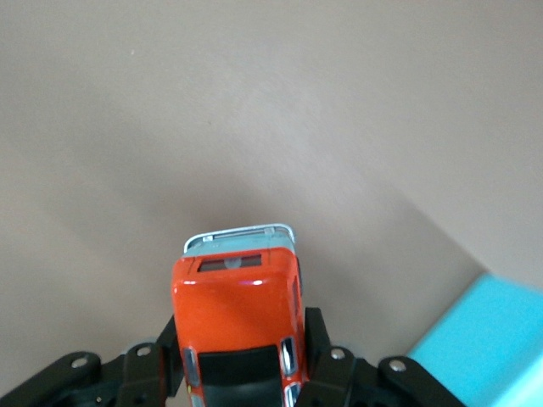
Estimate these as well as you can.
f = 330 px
From the viewpoint of this photo, the bus at (x=239, y=317) is 4.5 inches away.
The distance between the lens and the blue box at (x=484, y=340) is 9.3 inches.
The blue box at (x=484, y=340) and the bus at (x=239, y=317) sit about 8.4 inches from each other.
The spot at (x=44, y=212) is at a depth of 10.9 inches.
Along the camera's viewing axis, the spot at (x=332, y=347) is 4.6 inches out.
Comparing the spot at (x=204, y=365) with the spot at (x=480, y=381), the object at greater depth is the spot at (x=480, y=381).
